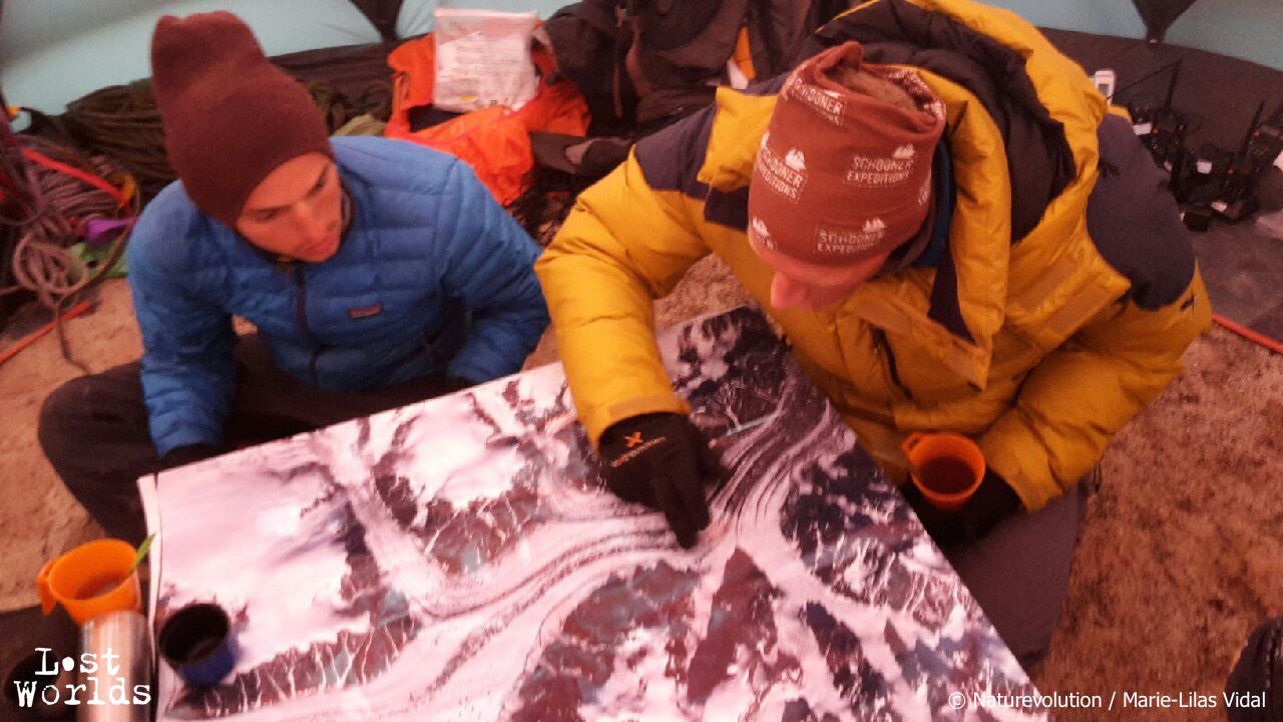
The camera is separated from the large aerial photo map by 1.39 meters.
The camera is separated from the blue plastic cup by 1.33 meters.
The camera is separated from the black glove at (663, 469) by 1.39 meters.
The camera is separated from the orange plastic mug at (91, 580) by 1.41 meters.
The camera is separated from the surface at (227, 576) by 1.38 meters.
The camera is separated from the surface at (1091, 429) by 1.57 meters.
